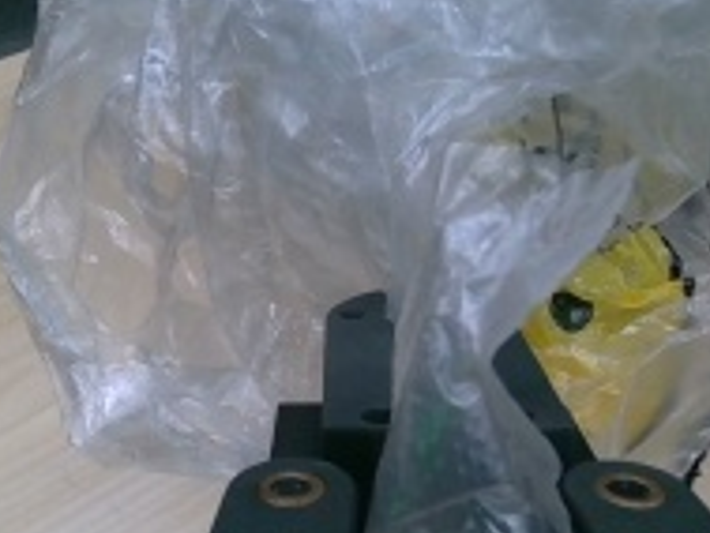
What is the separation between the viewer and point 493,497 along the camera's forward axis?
0.07 m

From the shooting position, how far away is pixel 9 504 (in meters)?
0.27

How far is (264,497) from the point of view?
73 millimetres

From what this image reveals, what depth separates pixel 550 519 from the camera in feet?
0.23

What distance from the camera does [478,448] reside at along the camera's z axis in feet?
0.25

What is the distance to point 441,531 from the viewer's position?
0.07 m

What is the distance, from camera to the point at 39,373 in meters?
0.31

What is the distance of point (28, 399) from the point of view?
304 millimetres

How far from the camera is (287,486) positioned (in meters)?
0.07

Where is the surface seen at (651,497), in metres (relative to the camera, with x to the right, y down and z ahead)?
(0.027, 0.021, 0.074)
